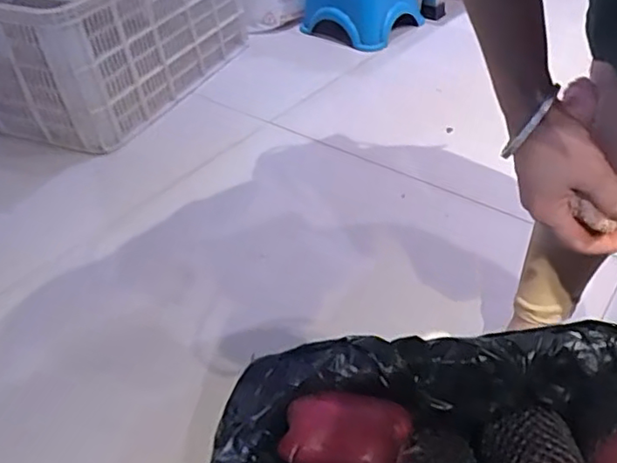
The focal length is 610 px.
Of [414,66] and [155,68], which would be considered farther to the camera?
[414,66]

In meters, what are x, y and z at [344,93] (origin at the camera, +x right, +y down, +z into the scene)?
(0.091, -0.347, 1.521)

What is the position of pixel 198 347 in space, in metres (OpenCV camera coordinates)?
(-0.144, 0.156, 0.910)

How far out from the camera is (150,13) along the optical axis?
1285 millimetres

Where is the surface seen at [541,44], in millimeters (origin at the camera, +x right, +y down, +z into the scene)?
(161, -130, 397)

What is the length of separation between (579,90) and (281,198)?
0.752 metres

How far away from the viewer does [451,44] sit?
5.303 ft

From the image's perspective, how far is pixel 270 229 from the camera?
1.076 metres

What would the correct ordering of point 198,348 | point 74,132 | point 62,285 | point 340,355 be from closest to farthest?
1. point 340,355
2. point 198,348
3. point 62,285
4. point 74,132

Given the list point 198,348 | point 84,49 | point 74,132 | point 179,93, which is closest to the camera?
point 198,348

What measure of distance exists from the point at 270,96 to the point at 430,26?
48.3 centimetres

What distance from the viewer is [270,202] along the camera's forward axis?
3.686ft

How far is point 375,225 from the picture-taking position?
1066 mm

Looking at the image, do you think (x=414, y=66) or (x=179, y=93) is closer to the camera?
(x=179, y=93)

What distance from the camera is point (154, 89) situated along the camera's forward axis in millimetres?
1359

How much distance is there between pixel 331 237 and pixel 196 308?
24.2 centimetres

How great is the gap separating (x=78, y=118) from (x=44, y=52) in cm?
12.8

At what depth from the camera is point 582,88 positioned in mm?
423

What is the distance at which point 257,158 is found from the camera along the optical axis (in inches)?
48.77

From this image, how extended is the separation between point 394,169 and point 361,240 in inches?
7.38

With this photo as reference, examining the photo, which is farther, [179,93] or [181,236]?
[179,93]

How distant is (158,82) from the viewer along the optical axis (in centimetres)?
135.8

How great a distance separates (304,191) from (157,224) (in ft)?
0.828
